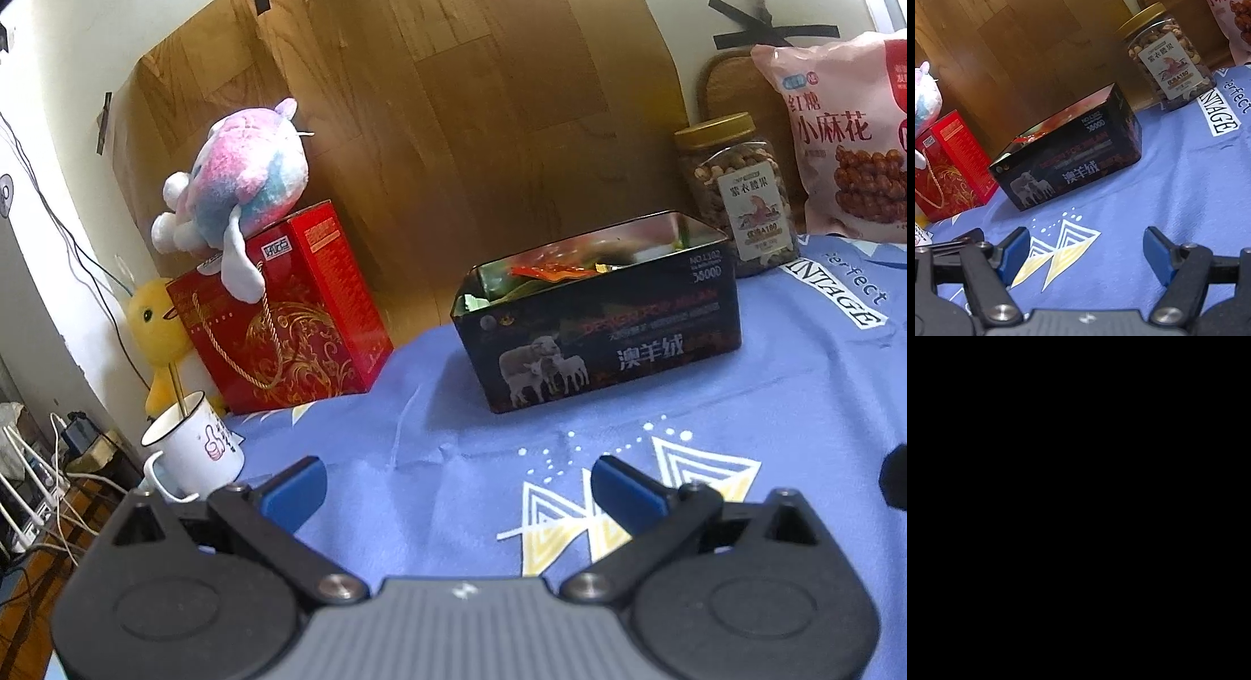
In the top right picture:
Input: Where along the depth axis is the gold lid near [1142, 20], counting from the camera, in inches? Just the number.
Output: 14.3
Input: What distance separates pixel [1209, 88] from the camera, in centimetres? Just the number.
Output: 38.1
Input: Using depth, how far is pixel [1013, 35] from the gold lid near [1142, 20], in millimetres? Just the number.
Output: 250
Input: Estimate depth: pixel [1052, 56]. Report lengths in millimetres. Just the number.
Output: 496
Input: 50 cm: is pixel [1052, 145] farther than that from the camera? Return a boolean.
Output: false
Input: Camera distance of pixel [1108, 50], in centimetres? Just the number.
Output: 47.6
